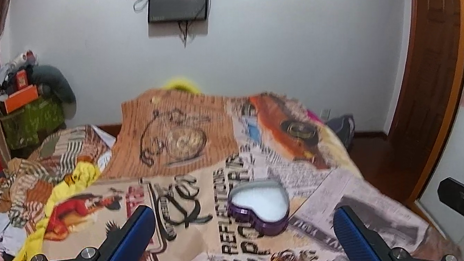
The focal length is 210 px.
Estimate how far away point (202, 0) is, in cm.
112.3
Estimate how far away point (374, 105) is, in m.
1.854
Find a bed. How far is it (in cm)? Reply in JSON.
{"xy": [313, 173], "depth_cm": 43.8}
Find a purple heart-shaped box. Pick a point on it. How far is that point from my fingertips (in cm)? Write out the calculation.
Where the fingertips would meet: pixel (243, 202), depth ≈ 13.1 cm
Purple heart-shaped box: pixel (260, 207), depth ≈ 32.8 cm
Forward = object depth − fingertip depth = 32.8 − 13.1 = 19.7 cm
Right of the fingertips ≈ 2.5 cm
Down from the fingertips ≈ 6.1 cm
Total distance = √(forward² + right² + down²) = √(19.7² + 2.5² + 6.1²) = 20.8 cm
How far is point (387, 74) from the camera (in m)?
1.692
